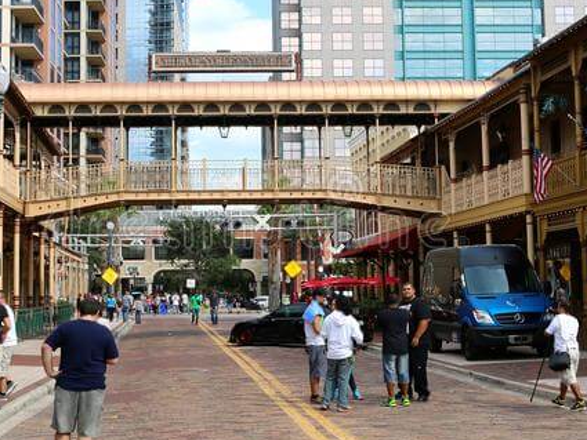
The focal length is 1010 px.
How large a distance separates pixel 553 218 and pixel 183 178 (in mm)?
11852

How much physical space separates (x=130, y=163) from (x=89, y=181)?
157cm

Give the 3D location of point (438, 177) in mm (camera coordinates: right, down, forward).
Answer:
(5031, -1490, 35442)

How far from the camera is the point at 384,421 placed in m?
13.2

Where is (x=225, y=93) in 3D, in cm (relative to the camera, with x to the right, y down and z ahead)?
(-219, -410, 3265)

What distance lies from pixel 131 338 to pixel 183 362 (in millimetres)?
14479

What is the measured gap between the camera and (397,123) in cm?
3606

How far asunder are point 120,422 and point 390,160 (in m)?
33.6

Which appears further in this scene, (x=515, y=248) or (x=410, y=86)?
(x=410, y=86)

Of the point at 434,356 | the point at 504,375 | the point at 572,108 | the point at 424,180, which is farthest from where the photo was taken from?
the point at 424,180

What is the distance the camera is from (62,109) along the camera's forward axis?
33397mm

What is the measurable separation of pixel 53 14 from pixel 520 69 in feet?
169

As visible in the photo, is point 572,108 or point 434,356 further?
point 572,108

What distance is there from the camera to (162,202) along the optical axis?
33143 millimetres

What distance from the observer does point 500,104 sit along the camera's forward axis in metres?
30.2

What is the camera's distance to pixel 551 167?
88.2 ft

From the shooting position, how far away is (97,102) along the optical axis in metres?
32.8

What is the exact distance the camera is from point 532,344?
75.8ft

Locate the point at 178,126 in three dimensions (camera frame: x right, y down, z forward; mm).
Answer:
(-3800, -3113, 33479)

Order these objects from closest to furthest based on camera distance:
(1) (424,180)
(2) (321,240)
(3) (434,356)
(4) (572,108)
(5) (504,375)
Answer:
(5) (504,375) < (3) (434,356) < (4) (572,108) < (1) (424,180) < (2) (321,240)

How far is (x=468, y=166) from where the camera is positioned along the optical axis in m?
38.6

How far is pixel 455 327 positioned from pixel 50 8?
56.0 m
